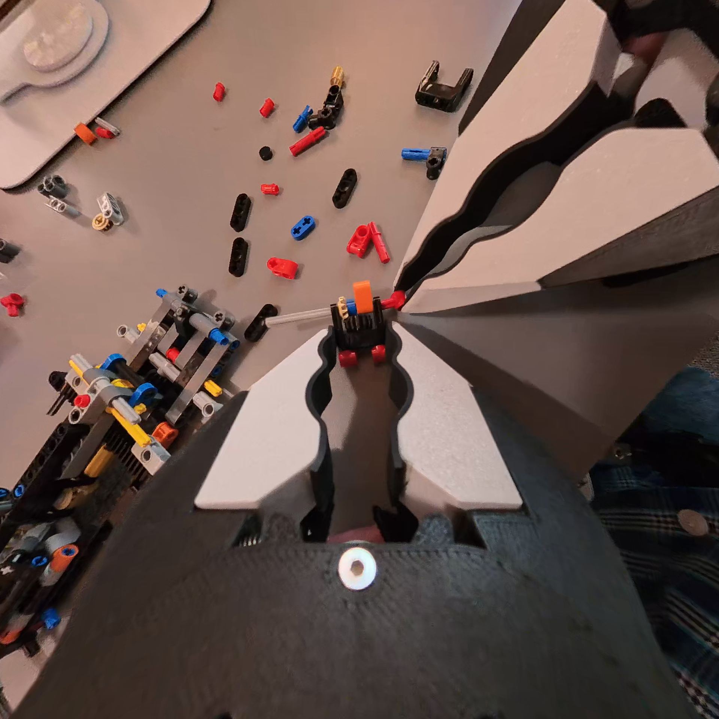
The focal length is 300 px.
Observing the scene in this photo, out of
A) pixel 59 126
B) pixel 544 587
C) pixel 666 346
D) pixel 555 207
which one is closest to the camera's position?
pixel 544 587

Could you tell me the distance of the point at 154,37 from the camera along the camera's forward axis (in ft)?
0.75

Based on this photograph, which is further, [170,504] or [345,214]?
[345,214]

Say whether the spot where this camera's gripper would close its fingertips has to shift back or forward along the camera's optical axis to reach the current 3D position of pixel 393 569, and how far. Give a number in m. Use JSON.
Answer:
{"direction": "back", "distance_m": 0.103}

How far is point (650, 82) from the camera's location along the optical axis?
8.2cm

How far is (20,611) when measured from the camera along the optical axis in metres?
0.14

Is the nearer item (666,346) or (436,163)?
(666,346)

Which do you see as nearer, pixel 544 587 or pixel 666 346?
pixel 544 587

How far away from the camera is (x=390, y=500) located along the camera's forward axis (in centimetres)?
13.4

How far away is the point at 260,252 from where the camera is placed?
0.582 feet

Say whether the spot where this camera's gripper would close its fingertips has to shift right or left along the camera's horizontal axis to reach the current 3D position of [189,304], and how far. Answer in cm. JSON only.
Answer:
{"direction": "left", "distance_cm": 9.4}

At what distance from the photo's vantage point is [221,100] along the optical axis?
8.15 inches

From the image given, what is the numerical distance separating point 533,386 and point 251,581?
0.431ft

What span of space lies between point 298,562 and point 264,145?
8.96 inches

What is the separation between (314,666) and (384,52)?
0.28 metres

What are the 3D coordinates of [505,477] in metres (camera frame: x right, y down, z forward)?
(0.033, 0.026, 0.068)

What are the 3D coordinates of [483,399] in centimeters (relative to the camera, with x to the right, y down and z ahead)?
(3.7, 1.2, 9.0)

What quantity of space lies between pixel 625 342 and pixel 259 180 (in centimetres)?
21.4

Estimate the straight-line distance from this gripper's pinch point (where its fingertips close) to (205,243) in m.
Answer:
0.12

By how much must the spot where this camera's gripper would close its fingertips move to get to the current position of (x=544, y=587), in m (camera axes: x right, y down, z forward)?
(0.031, 0.053, -0.101)

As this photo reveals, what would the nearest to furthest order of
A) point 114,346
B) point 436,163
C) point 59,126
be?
point 436,163, point 114,346, point 59,126

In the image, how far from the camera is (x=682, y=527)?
0.13 meters

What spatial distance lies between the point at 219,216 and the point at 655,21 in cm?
19.6

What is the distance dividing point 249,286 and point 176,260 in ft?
0.18

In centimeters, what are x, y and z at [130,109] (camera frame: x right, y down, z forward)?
(-16.9, -18.5, 22.3)

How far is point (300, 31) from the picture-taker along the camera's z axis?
205 millimetres

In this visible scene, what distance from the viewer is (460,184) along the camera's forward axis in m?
0.11
